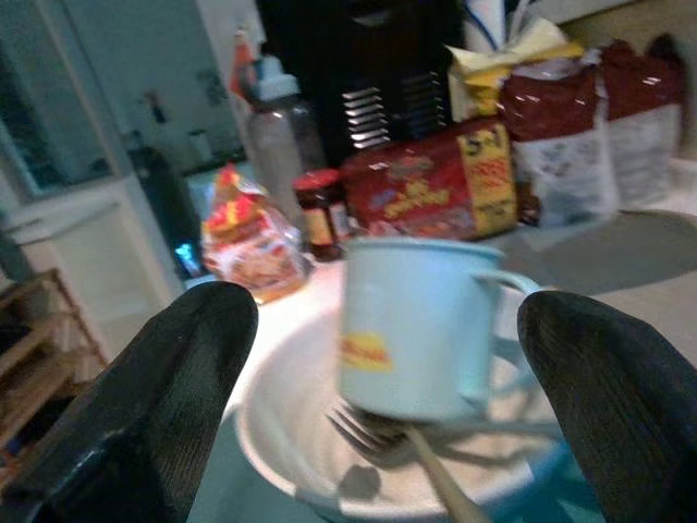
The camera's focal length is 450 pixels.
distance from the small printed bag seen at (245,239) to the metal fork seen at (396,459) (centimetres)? 31.9 centimetres
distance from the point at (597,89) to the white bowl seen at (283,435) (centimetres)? 42.7 centimetres
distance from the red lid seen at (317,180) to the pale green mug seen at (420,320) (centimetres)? 36.7 centimetres
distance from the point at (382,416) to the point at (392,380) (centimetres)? 2.7 centimetres
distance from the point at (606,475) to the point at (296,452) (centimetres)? 17.2 centimetres
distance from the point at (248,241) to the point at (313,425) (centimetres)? 27.8 centimetres
